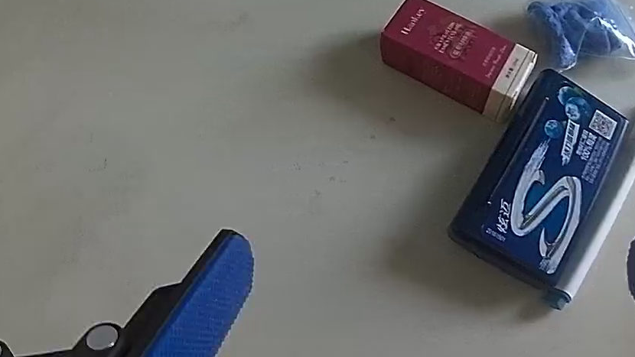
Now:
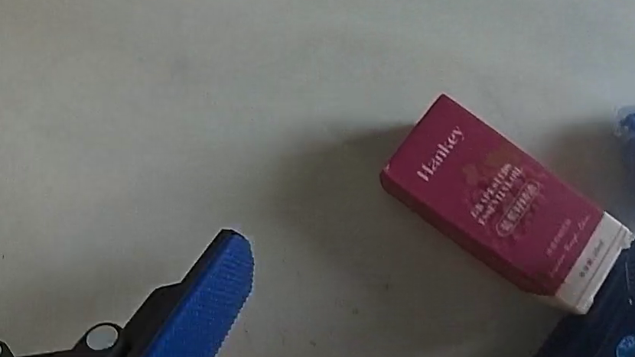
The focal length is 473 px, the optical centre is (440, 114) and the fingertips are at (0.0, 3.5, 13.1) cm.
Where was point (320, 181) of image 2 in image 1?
[342, 64]
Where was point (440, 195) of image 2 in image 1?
[415, 41]
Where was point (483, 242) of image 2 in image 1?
[443, 62]
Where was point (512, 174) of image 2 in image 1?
[456, 27]
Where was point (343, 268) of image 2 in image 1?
[361, 112]
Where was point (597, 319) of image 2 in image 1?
[526, 109]
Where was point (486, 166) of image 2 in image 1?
[440, 25]
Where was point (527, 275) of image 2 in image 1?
[473, 79]
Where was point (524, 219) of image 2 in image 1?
[465, 48]
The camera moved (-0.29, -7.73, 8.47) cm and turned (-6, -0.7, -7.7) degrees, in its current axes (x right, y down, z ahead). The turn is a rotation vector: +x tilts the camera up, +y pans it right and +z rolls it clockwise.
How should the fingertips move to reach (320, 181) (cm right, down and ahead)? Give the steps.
In image 1: (342, 64)
Lens distortion: small
Corrected for the turn = (342, 64) rotated by (6, 0.7, 7.7) degrees = (357, 1)
Shift in y = 1 − 181 = -180 px
Pixels from centre = 1 − 114 = -113 px
Depth = (focal length × move down − pixels from centre × move ahead) ÷ shift = (473 × (-7.73) − (-113) × 8.47) ÷ (-180) = (-3656.29 − (-957.11)) ÷ (-180) = -2699.18 ÷ (-180) = 15.0 cm
Right of the camera = (x − centre x) × depth ÷ focal length = (320 − 440) × 15.0 ÷ 473 = -3.8 cm
Down from the camera = (y − centre y) × depth ÷ focal length = (181 − 114) × 15.0 ÷ 473 = 2.1 cm
Offset = (right, down, depth) − fingertips = (-3.8, 2.1, 15.0) − (0.0, 3.5, 13.1) = (-3.8, -1.4, 1.9) cm
Between the fingers? no
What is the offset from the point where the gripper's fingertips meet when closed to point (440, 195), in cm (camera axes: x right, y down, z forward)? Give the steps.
In image 1: (415, 41)
Lens distortion: small
Corrected for the turn = (415, 41) rotated by (6, 0.7, 7.7) degrees = (434, -13)
Shift in y = -13 − 195 = -208 px
Pixels from centre = -13 − 114 = -127 px
Depth = (focal length × move down − pixels from centre × move ahead) ÷ shift = (473 × (-7.73) − (-127) × 8.47) ÷ (-208) = (-3656.29 − (-1075.69)) ÷ (-208) = -2580.6 ÷ (-208) = 12.4 cm
Right of the camera = (x − centre x) × depth ÷ focal length = (440 − 440) × 12.4 ÷ 473 = 0.0 cm
Down from the camera = (y − centre y) × depth ÷ focal length = (195 − 114) × 12.4 ÷ 473 = 2.1 cm
Offset = (right, down, depth) − fingertips = (0.0, 2.1, 12.4) − (0.0, 3.5, 13.1) = (0.0, -1.4, -0.7) cm
Between the fingers? maybe
